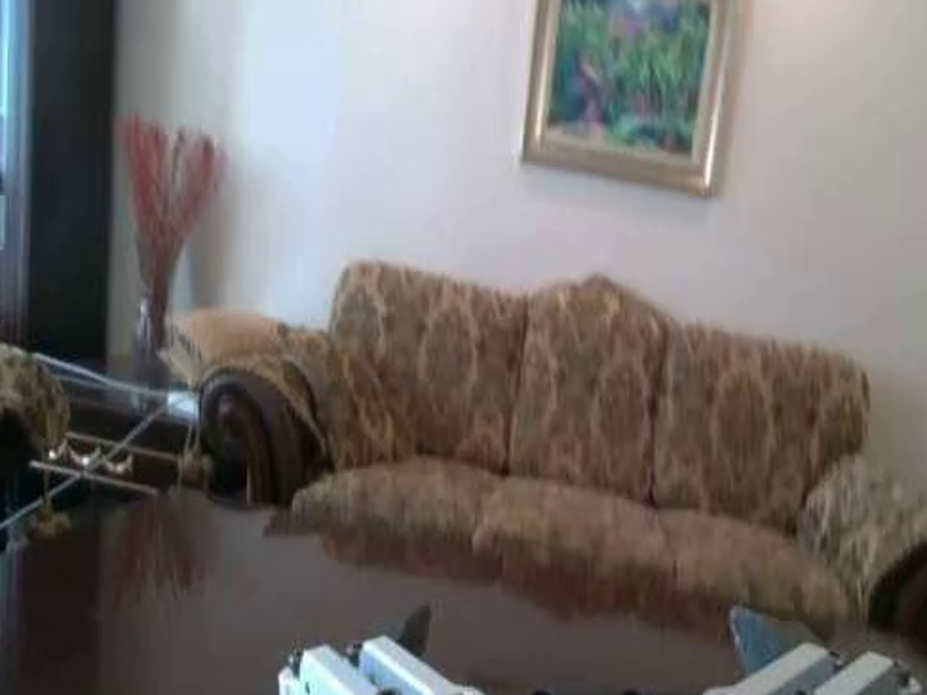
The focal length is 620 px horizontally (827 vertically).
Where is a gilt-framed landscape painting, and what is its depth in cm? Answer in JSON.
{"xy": [635, 33], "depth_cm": 249.3}
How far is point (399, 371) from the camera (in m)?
2.330
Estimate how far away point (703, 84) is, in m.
2.491
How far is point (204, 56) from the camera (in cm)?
265.6
